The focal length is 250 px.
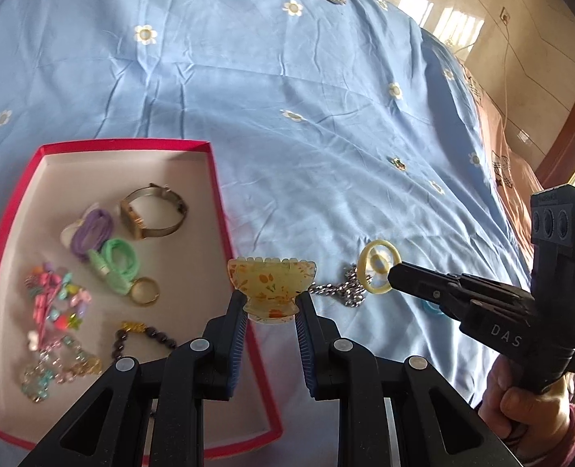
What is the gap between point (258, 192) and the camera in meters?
0.28

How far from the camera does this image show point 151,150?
0.24 metres

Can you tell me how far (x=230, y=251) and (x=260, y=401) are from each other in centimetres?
11.2

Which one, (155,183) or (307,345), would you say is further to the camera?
(155,183)

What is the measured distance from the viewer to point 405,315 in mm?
220

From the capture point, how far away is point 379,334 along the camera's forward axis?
199 mm

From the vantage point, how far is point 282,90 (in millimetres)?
444

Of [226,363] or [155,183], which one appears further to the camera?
[155,183]

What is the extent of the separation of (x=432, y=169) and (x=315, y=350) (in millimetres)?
631

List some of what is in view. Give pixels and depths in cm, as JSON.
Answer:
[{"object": "red box", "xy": [217, 179], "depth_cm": 22.6}, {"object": "watch", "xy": [154, 215], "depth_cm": 20.6}]

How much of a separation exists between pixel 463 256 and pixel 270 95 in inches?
17.81

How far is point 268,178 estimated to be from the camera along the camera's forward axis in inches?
12.01

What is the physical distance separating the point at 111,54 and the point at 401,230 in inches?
22.28

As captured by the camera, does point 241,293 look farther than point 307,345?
Yes

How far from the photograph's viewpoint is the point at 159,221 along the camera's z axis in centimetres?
20.5

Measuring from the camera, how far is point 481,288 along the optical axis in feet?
0.48

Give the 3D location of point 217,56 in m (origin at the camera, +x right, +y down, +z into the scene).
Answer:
(-0.129, -0.345, 0.381)

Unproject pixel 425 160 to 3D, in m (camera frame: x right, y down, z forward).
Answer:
(0.371, -0.193, 0.574)
